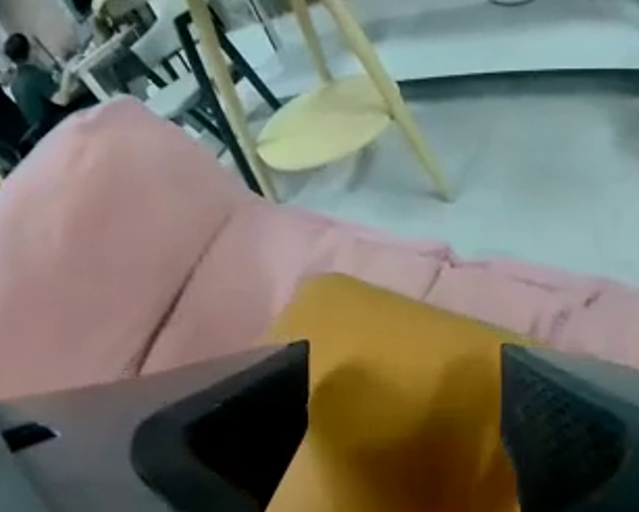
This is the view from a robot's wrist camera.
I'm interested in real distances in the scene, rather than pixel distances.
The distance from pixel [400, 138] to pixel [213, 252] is 875 millimetres.
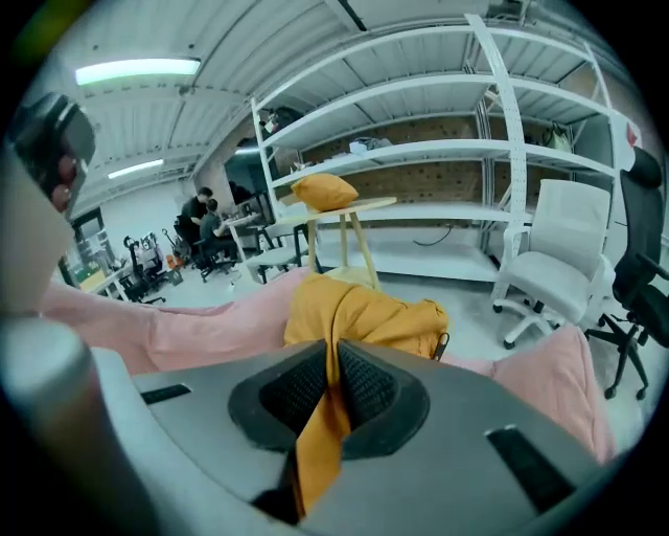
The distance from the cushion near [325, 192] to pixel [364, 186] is 1391 millimetres.
